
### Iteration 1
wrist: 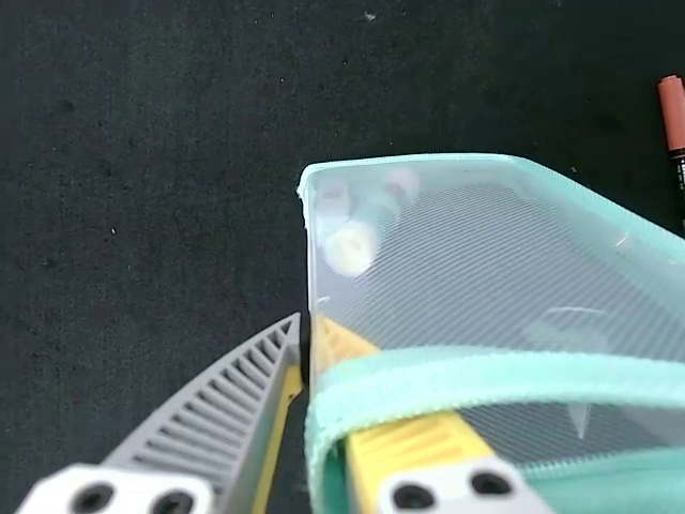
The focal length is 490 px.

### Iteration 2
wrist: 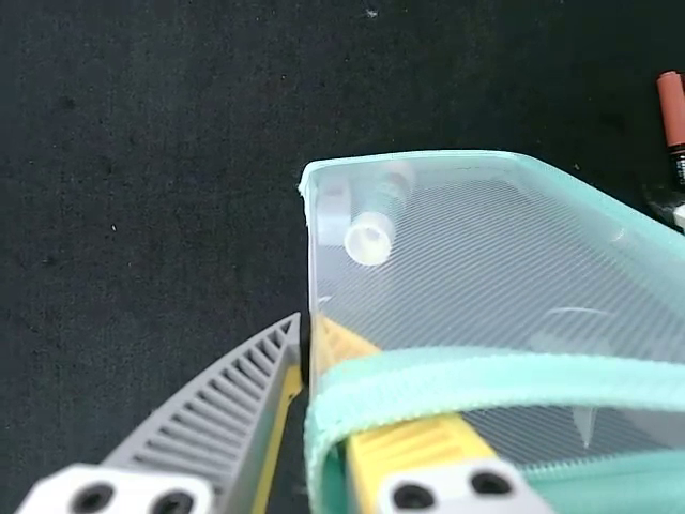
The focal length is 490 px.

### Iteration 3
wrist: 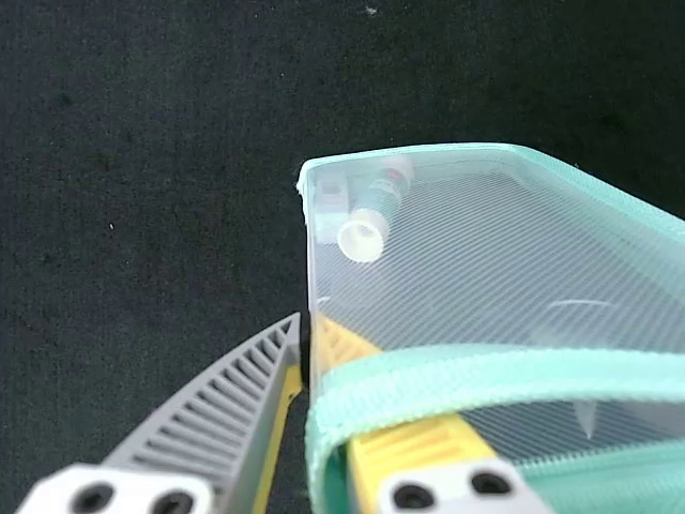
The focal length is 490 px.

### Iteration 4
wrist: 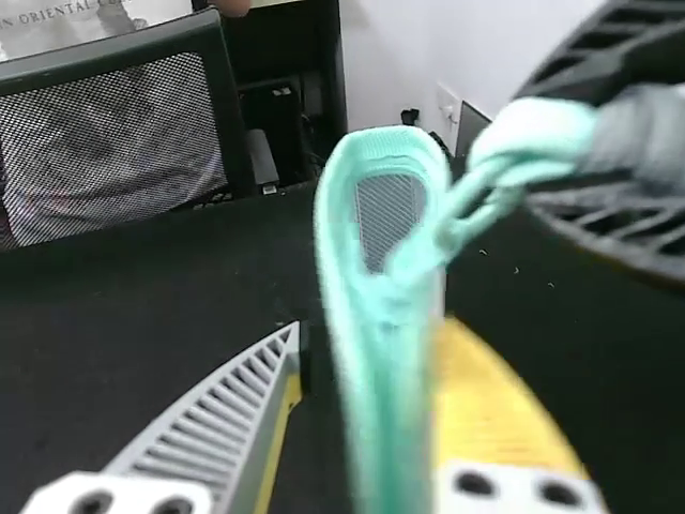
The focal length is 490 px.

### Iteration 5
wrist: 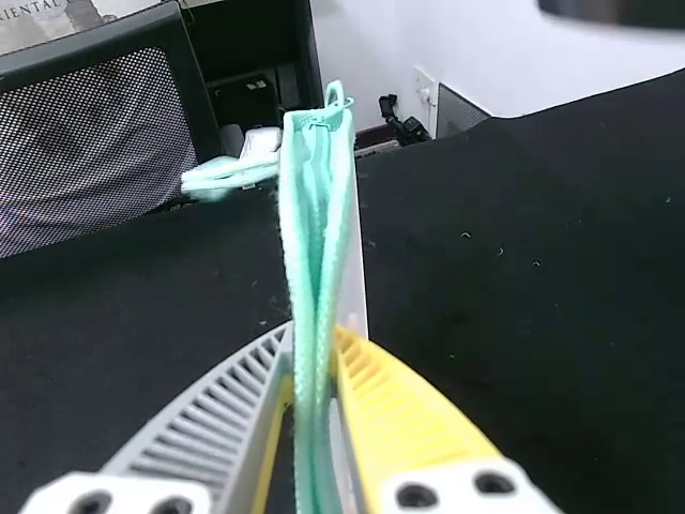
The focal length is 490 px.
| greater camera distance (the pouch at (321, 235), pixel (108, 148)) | Pixel (108, 148) |
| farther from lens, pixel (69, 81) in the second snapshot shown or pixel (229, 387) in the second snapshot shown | Pixel (69, 81) in the second snapshot shown |
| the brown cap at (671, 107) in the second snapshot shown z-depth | 271 millimeters |
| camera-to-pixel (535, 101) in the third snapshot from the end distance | 274 millimeters |
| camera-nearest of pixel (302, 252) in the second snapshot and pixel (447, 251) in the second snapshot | Pixel (447, 251) in the second snapshot |
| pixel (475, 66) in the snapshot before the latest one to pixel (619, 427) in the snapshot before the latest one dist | 1393 millimeters |
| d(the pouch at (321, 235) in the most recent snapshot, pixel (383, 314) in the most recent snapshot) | 240 millimeters |
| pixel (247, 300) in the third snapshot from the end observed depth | 276 millimeters |
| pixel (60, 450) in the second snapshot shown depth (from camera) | 276 millimeters |
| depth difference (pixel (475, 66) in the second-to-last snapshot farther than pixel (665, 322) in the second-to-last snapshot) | 1140 millimeters |
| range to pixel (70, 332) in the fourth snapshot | 394 millimeters |
